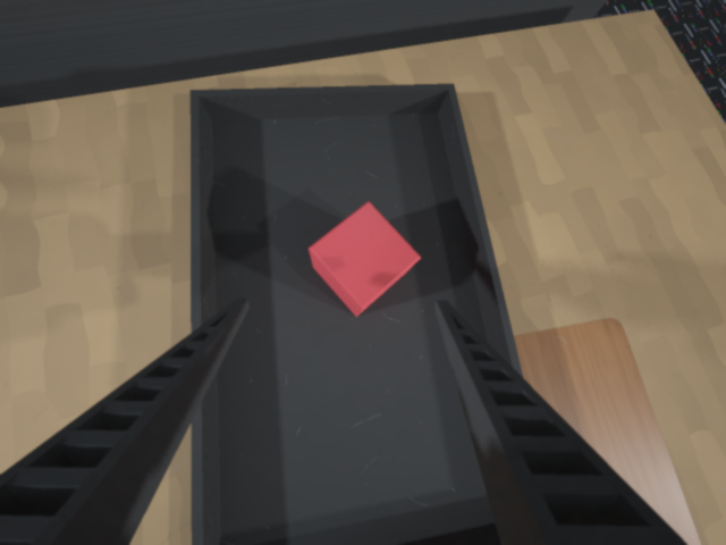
Comparing the cube at x=362, y=258 and the tray at x=315, y=371, the smaller distance from the camera belongs to the cube.
The distance from the camera to point x=33, y=127 comes out to 8.4 inches.
Of point x=30, y=408 and point x=685, y=338, the shallower in depth is point x=30, y=408.
From where the picture was taken, point x=3, y=68 is about 9.6 inches away.
From the lens, point x=539, y=360 is about 8.3 inches away.
The tray at x=315, y=371 and the cube at x=362, y=258 are 3.2 inches apart.
Relative to the camera, point x=424, y=41 sits at a depth of 13.3 inches.
